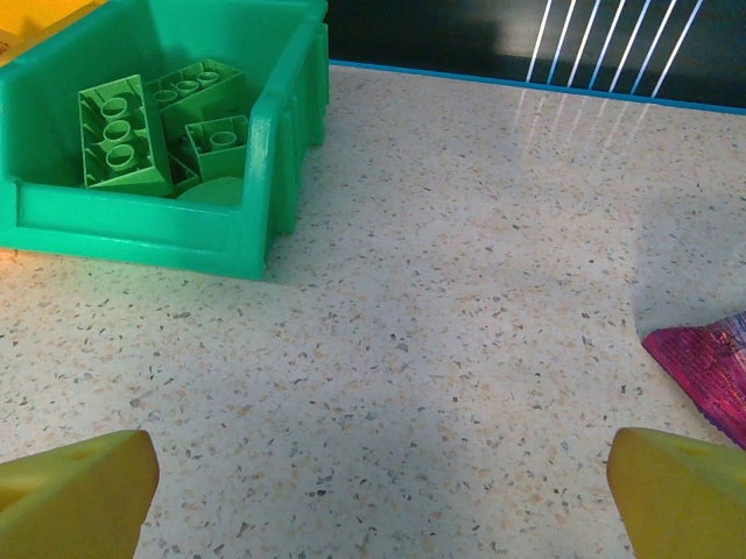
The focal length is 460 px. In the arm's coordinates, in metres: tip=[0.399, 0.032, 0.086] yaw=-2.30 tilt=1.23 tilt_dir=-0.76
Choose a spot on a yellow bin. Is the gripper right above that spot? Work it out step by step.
Yellow bin: pixel (29, 22)
Spot straight below the gripper: (368, 551)
Offset right in the image ≈ -0.219 m
Offset up in the image ≈ 0.281 m
Image right, in the arm's axes = (cos(yaw), sin(yaw)) = (cos(-2.30), sin(-2.30)) = (-0.666, -0.746)
Image up, in the arm's axes = (-sin(yaw), cos(yaw)) = (0.746, -0.666)
Move = offset right · image right + offset up · image up = -0.219 · (-0.666, -0.746) + 0.281 · (0.746, -0.666) = (0.355, -0.024) m
Target = tip + move = (0.399, 0.032) + (0.355, -0.024) = (0.754, 0.008) m
Distance to move = √(0.355² + (-0.024)²) = 0.356 m
Lined up (within 0.02 m)? 0.356 ≥ 0.02, so no
